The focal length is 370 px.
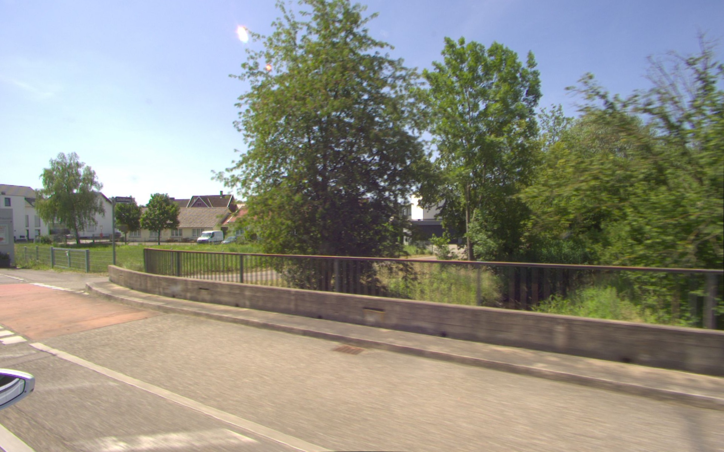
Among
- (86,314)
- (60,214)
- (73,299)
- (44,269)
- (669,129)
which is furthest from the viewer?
(60,214)

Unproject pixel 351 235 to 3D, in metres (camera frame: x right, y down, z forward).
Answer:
(-0.30, 0.06, 10.19)

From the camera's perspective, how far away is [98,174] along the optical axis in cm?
6193

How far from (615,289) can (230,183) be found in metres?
16.3

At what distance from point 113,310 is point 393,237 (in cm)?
738

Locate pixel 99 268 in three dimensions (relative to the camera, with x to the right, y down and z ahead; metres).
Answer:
(-11.96, 1.57, 16.81)

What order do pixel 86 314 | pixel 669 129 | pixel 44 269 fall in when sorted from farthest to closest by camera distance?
pixel 44 269 > pixel 669 129 > pixel 86 314

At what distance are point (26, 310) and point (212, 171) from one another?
5.07 m

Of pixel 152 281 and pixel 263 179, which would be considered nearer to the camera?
pixel 152 281

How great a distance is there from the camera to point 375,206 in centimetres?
1096

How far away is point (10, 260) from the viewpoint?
21073mm

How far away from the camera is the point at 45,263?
2059cm

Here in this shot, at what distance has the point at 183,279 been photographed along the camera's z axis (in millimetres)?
7826

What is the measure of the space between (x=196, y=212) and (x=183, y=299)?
74.1m

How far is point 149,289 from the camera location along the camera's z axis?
8.65 meters

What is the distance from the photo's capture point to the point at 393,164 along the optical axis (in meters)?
11.1

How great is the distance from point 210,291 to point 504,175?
20649 mm

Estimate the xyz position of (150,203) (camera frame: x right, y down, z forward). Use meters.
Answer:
(-33.94, -4.44, 59.17)

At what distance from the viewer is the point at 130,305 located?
777 cm

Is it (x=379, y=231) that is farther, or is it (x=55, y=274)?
(x=55, y=274)

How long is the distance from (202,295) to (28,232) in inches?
3578

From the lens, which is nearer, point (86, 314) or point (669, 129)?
point (86, 314)

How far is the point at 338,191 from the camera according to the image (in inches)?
390
